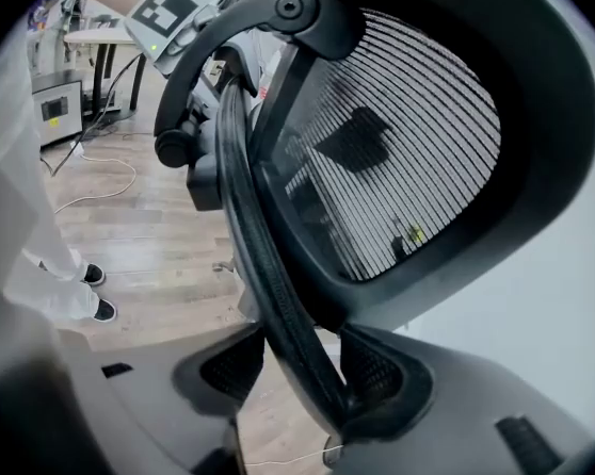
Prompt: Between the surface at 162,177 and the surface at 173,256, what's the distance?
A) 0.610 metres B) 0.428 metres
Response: A

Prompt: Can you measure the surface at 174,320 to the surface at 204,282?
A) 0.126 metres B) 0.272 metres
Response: B

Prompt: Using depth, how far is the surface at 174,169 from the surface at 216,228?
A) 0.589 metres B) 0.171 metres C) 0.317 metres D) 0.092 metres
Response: A

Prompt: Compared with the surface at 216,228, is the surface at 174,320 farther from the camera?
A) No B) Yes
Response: A

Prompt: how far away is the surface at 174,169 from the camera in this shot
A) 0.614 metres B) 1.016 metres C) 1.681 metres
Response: B

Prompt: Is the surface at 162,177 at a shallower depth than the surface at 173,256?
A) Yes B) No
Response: B

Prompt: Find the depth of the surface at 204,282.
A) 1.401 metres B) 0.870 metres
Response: B

